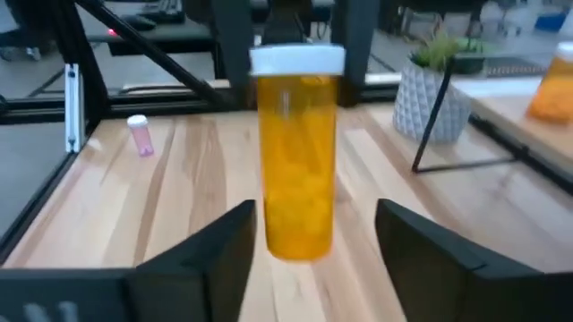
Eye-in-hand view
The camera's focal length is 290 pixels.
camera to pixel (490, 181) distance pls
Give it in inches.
17.5
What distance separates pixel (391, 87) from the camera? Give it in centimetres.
69.4
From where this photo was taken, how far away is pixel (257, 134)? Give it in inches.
21.0
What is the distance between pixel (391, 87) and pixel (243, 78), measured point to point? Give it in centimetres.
67.9
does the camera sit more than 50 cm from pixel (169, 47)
yes
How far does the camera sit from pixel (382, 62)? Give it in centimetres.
353.8
